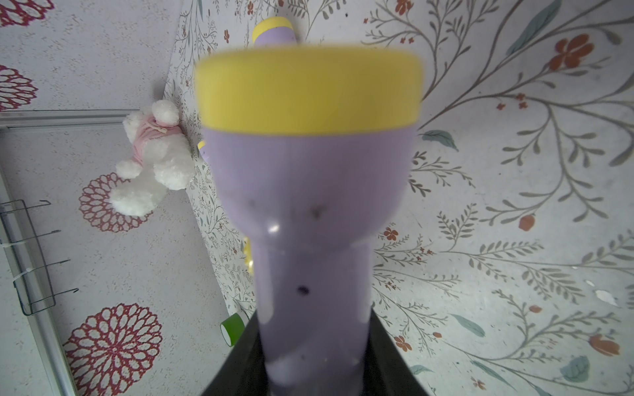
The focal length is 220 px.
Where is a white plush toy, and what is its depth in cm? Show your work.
Location: (159, 169)
Edges: (146, 214), (166, 100)
Size in the image = √((166 - 146)² + (214 - 100)²) = 116 px
Actual size ≈ 25.3 cm
Depth = focal length · actual size / size in the image = 220 · 25.3 / 116 = 48.0 cm
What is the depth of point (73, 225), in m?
0.588
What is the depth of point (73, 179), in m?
0.609
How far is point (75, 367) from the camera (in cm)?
53.7
